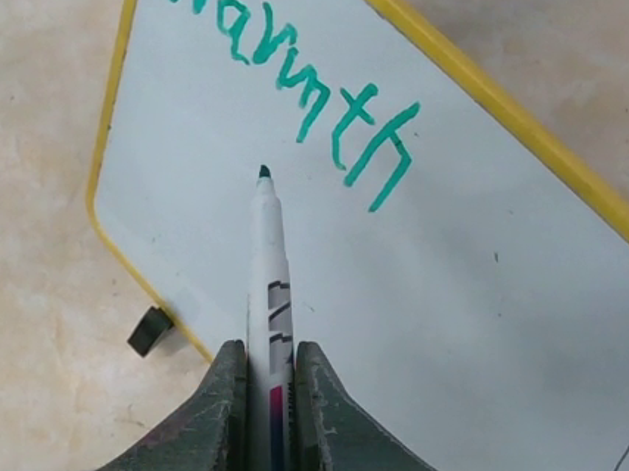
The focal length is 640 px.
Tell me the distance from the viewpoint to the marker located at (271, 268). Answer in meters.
0.147
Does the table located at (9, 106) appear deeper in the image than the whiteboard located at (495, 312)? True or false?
true
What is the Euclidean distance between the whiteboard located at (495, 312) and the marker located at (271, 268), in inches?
3.8
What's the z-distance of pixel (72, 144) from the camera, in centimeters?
37.9
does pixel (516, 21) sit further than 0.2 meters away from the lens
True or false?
true
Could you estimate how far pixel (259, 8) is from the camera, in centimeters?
21.1
